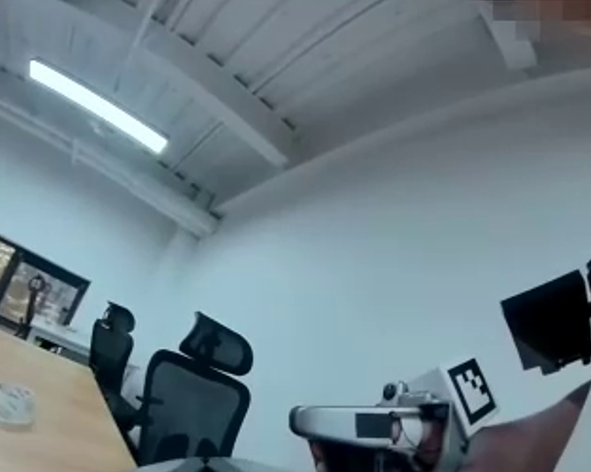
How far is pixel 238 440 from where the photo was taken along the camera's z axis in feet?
3.845

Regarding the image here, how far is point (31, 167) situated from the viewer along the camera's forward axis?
2.276 meters

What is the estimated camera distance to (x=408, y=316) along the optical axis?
1.122 meters

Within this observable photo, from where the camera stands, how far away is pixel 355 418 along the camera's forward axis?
19.9 cm

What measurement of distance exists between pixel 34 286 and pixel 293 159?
7.893 ft

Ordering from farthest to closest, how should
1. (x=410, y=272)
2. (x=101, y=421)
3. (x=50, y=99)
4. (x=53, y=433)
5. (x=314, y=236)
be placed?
(x=50, y=99)
(x=314, y=236)
(x=410, y=272)
(x=101, y=421)
(x=53, y=433)

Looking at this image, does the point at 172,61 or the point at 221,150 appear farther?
the point at 221,150

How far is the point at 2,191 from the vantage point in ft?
6.644

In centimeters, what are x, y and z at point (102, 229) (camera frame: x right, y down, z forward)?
(-208.0, -17.1, 271.4)

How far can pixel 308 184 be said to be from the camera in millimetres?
2147

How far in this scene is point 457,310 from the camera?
3.325 feet

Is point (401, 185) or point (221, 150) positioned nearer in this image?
point (401, 185)

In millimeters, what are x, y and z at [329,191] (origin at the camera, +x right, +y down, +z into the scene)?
(217, -282, 1933)

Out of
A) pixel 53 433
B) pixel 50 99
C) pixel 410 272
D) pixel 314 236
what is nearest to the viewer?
pixel 53 433

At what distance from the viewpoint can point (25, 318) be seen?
1521 mm

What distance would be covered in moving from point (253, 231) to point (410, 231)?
1.272 meters

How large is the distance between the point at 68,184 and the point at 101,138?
2.320 ft

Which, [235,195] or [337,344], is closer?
[337,344]

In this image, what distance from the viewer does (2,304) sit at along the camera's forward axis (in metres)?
1.892

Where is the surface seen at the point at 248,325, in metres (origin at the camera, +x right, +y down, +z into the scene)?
(-0.271, 0.543, 1.679)

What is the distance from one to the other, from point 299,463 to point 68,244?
300.3 centimetres

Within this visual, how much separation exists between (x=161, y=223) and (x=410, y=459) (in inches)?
136.43

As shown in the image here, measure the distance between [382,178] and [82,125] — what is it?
9.044ft
